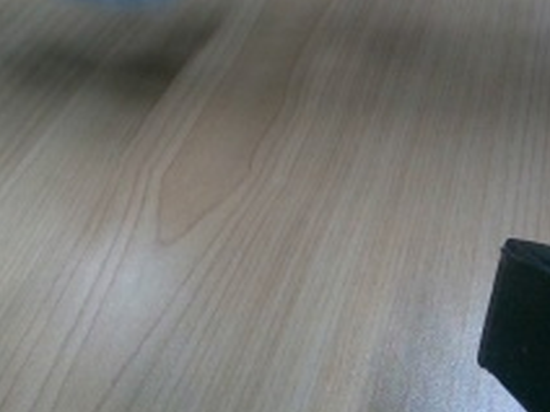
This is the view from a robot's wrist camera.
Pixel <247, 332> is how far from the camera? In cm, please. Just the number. 13.0
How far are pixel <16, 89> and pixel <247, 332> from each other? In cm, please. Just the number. 12.2
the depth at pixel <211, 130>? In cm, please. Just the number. 17.3
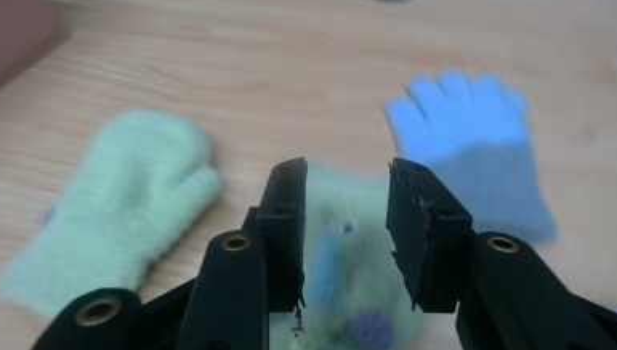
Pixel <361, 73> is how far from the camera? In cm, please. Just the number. 25.2
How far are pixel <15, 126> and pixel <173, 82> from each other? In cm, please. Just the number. 10.4
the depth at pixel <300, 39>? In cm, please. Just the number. 28.2
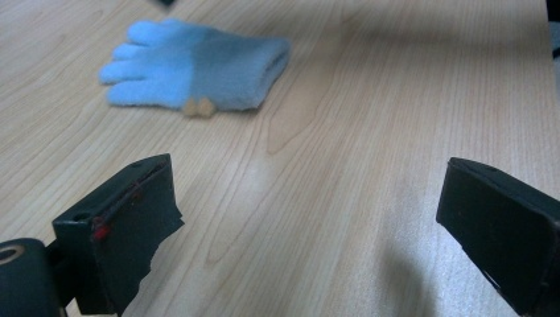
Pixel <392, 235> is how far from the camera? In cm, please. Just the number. 11.6
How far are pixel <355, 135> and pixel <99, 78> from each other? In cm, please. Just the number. 17.6
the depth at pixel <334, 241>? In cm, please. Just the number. 11.7
